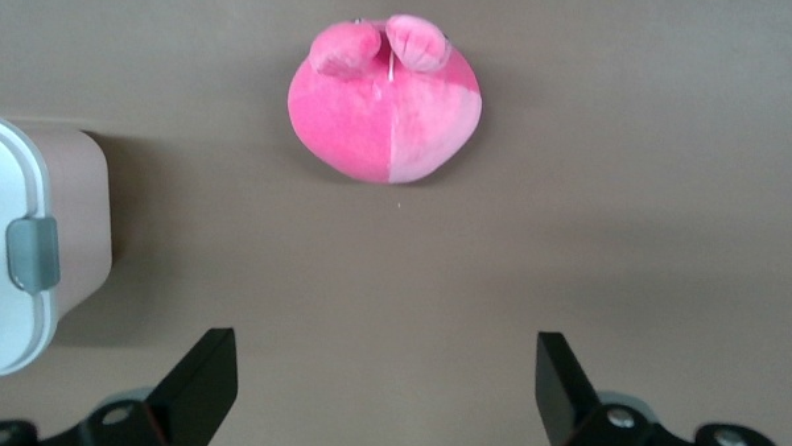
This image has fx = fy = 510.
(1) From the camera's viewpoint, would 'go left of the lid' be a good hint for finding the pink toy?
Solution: no
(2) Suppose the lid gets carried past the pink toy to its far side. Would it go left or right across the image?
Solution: right
